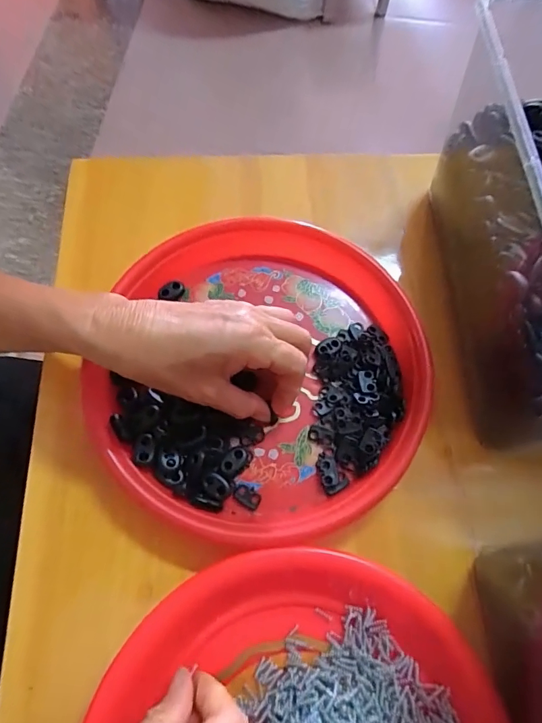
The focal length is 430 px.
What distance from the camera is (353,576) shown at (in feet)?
0.837

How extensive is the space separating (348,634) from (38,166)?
3.956 feet

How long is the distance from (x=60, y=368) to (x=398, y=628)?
0.951ft

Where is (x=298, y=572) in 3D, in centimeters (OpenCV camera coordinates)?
(1.7, 12.9, 25.9)

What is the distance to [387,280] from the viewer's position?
1.086ft

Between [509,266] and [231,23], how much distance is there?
5.566 feet

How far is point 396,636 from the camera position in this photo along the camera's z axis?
257mm

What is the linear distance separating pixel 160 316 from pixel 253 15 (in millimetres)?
1674

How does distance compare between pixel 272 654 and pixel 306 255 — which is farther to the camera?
pixel 306 255

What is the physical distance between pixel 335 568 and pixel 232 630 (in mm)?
73

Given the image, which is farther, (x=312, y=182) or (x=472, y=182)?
(x=312, y=182)

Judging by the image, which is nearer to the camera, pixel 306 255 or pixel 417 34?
pixel 306 255

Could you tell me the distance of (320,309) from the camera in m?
0.347

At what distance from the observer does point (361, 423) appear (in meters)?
0.303

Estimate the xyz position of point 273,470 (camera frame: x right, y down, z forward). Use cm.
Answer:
(0.2, 7.6, 29.6)

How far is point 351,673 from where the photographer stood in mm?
248

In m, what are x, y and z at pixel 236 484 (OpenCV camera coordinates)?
(-0.023, 0.084, 0.291)

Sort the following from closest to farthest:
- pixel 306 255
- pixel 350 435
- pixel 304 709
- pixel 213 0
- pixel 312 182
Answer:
pixel 304 709, pixel 350 435, pixel 306 255, pixel 312 182, pixel 213 0

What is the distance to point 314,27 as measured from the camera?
148.0 centimetres

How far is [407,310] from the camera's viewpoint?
1.056 ft

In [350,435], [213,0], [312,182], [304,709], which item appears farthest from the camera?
[213,0]

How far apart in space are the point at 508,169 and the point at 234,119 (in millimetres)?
1630

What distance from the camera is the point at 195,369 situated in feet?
0.799
